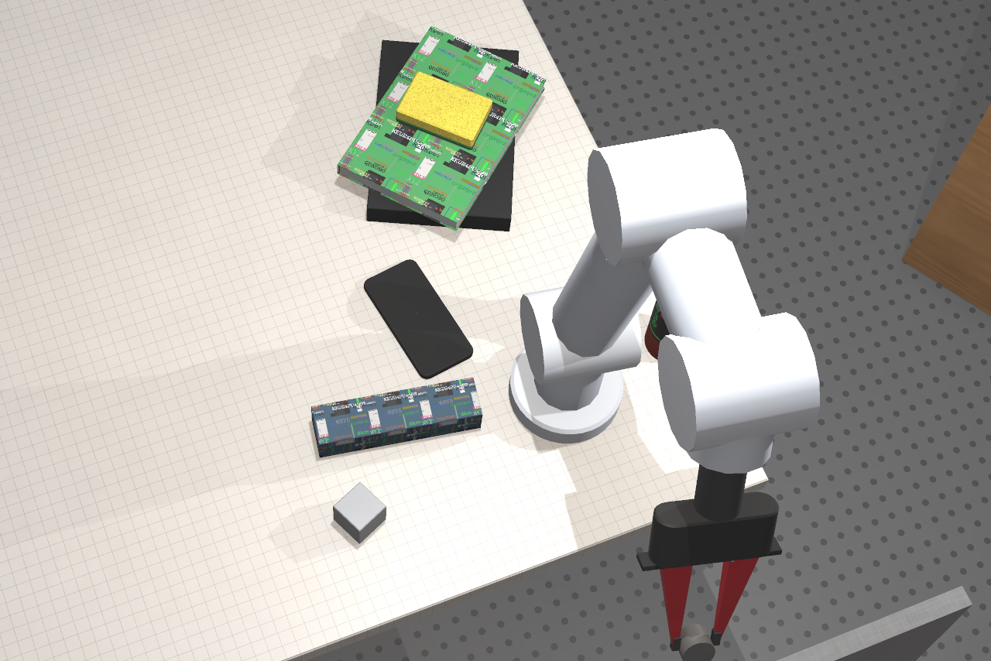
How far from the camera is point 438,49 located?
7.207ft

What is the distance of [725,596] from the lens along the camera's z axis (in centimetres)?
163.1

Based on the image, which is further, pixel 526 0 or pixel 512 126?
pixel 526 0

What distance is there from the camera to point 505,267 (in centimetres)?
212.0

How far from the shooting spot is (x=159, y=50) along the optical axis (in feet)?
7.313

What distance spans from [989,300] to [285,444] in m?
1.436

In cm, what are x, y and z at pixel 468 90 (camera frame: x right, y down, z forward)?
(-3.4, -29.6, 214.1)

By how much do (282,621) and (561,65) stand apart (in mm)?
1512

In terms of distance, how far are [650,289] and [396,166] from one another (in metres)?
0.565

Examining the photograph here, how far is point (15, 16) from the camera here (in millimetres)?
2237

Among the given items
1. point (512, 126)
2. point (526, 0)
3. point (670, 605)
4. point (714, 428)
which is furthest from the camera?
point (526, 0)

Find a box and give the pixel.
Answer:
[396, 417]

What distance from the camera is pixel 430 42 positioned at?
220.1 cm

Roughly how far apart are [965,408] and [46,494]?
1.585 meters

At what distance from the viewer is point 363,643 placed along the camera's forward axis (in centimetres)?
262.1

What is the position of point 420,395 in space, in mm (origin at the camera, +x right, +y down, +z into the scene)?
(-86, 74, 1991)

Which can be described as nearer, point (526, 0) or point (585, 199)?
point (585, 199)

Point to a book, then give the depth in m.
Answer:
[430, 159], 2.121 m

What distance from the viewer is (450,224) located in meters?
2.100
